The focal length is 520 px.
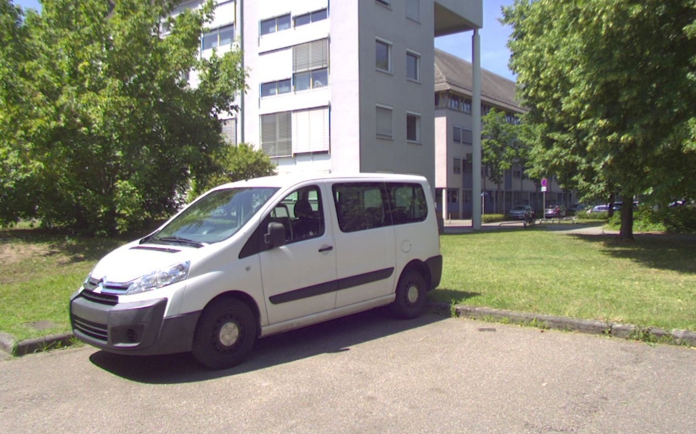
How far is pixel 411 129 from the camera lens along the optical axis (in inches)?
1119

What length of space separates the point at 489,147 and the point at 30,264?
48.0 m

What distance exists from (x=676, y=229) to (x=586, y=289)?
18.5m

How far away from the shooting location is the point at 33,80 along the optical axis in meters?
11.8

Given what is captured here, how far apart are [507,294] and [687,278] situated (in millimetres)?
4313

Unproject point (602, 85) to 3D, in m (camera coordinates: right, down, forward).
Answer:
(5.01, -2.54, 10.49)

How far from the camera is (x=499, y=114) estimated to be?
50.9 meters

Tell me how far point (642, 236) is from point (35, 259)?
22189mm

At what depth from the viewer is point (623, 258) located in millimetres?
13812

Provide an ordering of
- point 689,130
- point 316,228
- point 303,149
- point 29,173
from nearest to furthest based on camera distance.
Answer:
point 316,228 < point 689,130 < point 29,173 < point 303,149

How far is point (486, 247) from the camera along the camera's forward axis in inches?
690

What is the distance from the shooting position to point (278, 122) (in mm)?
25754

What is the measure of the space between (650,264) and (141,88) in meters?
12.4

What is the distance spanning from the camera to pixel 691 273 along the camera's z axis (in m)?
10.6

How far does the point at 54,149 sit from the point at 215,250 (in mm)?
9657

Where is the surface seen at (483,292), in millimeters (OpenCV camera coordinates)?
(2072, 1128, 8160)

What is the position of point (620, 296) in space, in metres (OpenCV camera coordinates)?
(3.91, 1.12, 7.77)

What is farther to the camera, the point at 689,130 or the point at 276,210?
the point at 689,130

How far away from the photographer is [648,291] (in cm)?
843

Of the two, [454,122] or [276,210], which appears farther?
[454,122]

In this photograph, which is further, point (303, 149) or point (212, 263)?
point (303, 149)

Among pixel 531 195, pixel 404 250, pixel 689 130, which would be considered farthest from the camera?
pixel 531 195

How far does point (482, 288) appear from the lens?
8.63 meters
